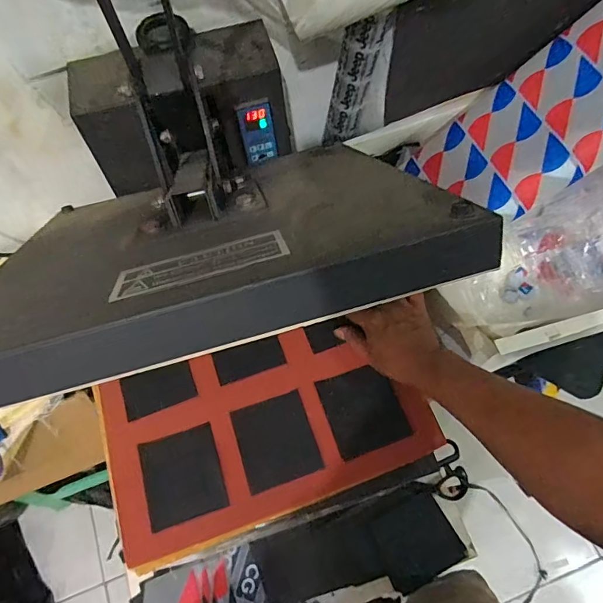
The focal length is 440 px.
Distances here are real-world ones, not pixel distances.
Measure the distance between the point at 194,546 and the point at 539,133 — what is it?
0.68 m

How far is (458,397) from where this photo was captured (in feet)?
1.42

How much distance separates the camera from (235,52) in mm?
567

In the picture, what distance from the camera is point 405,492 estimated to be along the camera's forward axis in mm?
631

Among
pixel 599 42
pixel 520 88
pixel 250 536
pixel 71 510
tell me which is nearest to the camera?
pixel 250 536

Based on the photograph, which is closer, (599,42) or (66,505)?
(599,42)

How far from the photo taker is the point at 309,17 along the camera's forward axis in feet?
1.58

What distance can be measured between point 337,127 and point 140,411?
54.3cm

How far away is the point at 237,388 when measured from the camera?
567mm

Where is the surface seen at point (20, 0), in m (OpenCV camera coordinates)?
(-0.334, -0.359, 0.528)

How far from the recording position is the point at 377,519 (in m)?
0.62

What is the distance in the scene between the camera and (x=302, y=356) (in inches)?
22.68

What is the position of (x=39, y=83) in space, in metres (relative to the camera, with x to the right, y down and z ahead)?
(-0.350, -0.291, 0.592)

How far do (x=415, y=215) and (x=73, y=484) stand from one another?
3.973 ft

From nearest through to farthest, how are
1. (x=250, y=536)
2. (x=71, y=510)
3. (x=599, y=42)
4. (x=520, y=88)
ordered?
(x=250, y=536), (x=599, y=42), (x=520, y=88), (x=71, y=510)

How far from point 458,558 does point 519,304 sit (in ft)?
1.25

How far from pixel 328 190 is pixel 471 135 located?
381mm

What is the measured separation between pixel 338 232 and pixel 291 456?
0.33m

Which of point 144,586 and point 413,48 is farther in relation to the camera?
point 413,48

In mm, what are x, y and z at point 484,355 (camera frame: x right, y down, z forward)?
(236, 70, 572)

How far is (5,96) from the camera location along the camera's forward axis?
1.967 ft

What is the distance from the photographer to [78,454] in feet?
2.40

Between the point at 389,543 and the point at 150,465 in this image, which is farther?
the point at 389,543
